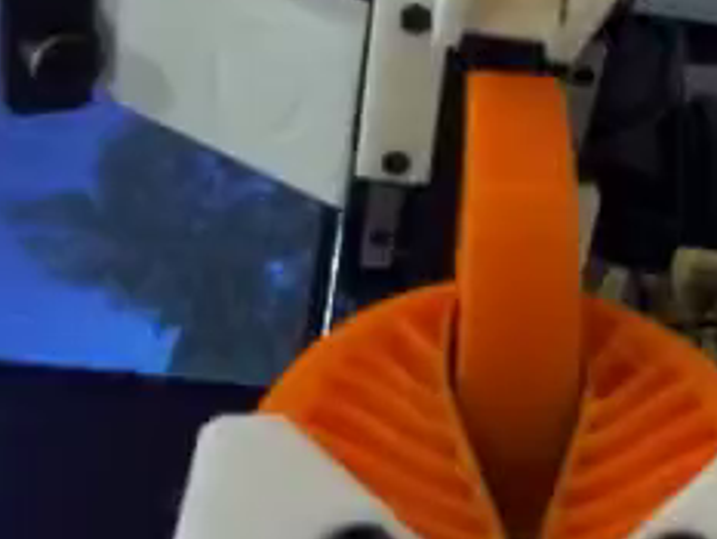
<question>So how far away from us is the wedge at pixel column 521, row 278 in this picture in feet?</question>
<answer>0.5 ft from the camera.</answer>
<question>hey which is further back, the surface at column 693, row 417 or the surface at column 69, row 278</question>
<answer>Looks like the surface at column 69, row 278.</answer>
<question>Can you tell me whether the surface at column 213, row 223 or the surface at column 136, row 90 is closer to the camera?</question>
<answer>Looks like the surface at column 136, row 90.</answer>
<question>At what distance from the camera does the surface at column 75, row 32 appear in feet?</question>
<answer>1.2 ft, roughly.</answer>
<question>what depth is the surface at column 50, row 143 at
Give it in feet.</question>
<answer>Somewhere near 7.7 ft.</answer>
